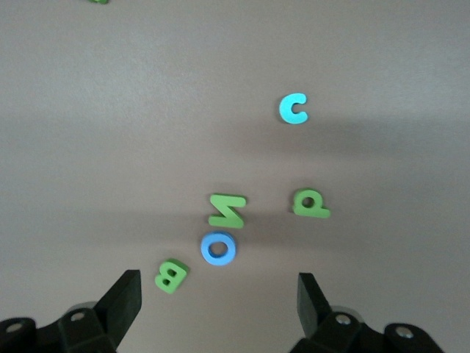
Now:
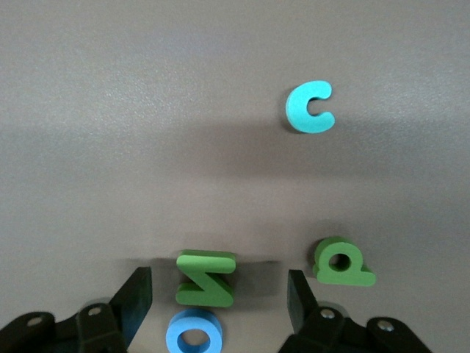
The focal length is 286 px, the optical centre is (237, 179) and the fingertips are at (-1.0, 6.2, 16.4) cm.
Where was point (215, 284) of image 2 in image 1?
[232, 213]
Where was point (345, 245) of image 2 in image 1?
[312, 192]
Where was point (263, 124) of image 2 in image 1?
[265, 117]
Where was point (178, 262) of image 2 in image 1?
[210, 199]
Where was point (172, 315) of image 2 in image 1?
[205, 232]
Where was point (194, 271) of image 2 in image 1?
[220, 205]
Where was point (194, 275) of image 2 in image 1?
[219, 207]
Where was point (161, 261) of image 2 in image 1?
[199, 198]
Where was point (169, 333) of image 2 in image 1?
[203, 244]
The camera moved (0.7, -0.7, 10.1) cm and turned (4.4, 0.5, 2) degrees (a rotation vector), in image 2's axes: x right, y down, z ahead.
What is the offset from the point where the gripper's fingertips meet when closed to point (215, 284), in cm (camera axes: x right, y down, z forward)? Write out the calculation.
Match in image 1: (232, 213)
Lens distortion: small
Corrected for the turn = (232, 213) rotated by (-4.4, -0.5, -2) degrees = (231, 236)
Shift in y = 236 - 284 = -48 px
Pixels from centre = 236 - 179 = 57 px
Depth = (focal length · move down - pixels from centre · move ahead) / shift = (286 · (-0.7) - 57 · 10.1) / (-48) = (-200.2 - 575.7) / (-48) = -775.9 / (-48) = 16.2 cm
Right of the camera = (x - centre x) · depth / focal length = (215 - 237) · 16.2 / 286 = -1.2 cm
Down from the camera = (y - centre y) · depth / focal length = (284 - 179) · 16.2 / 286 = 5.9 cm
Offset = (right, down, depth) - fingertips = (-1.2, 5.9, 16.2) - (-1.0, 6.2, 16.4) = (-0.2, -0.3, -0.2) cm
Would closing now pinch that exact spot? yes
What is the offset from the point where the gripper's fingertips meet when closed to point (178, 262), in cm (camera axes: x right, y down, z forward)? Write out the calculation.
Match in image 1: (210, 199)
Lens distortion: small
Corrected for the turn = (210, 199) rotated by (-4.4, -0.5, -2) degrees = (208, 222)
Shift in y = 222 - 262 = -40 px
Pixels from centre = 222 - 179 = 43 px
Depth = (focal length · move down - pixels from centre · move ahead) / shift = (286 · (-0.7) - 43 · 10.1) / (-40) = (-200.2 - 434.3) / (-40) = -634.5 / (-40) = 15.9 cm
Right of the camera = (x - centre x) · depth / focal length = (178 - 237) · 15.9 / 286 = -3.3 cm
Down from the camera = (y - centre y) · depth / focal length = (262 - 179) · 15.9 / 286 = 4.6 cm
Offset = (right, down, depth) - fingertips = (-3.3, 4.6, 15.9) - (-1.0, 6.2, 16.4) = (-2.3, -1.6, -0.5) cm
Would closing now pinch that exact spot? maybe
